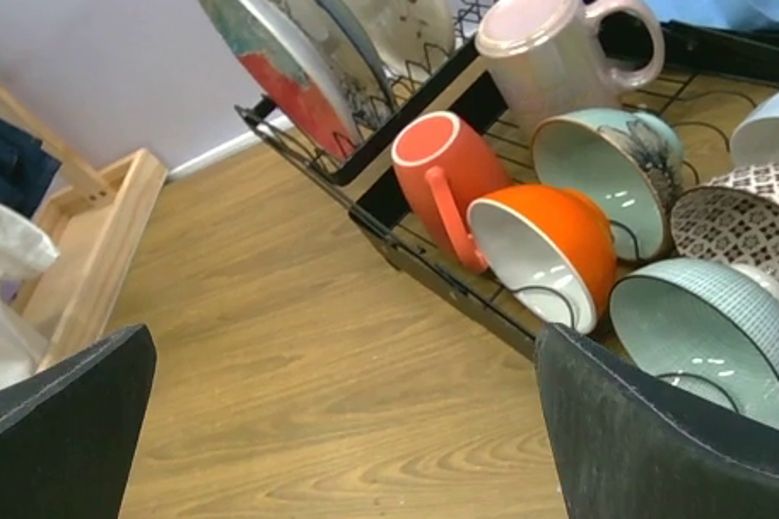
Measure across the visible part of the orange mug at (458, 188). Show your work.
Real span ~ 7.4 cm
Edges: (418, 216), (499, 162)
Span in the image = sqrt((499 - 418)**2 + (216 - 162)**2) = 97 px
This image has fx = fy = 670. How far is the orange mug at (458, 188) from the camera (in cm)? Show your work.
Distance = focal length * real span / span in the image = 670 * 7.4 / 97 = 51.1 cm
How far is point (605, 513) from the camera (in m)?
0.106
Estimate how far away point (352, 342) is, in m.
0.603
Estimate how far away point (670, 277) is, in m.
0.340
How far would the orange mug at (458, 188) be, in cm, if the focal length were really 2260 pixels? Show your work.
Distance = focal length * real span / span in the image = 2260 * 7.4 / 97 = 172.4 cm
